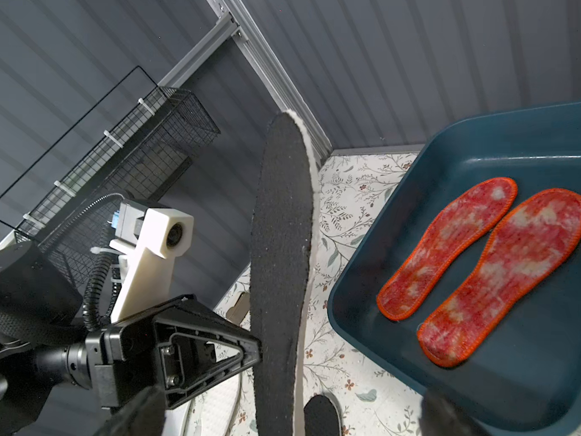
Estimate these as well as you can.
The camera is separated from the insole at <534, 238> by 31.7 cm.
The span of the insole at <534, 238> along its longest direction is 23.6 cm.
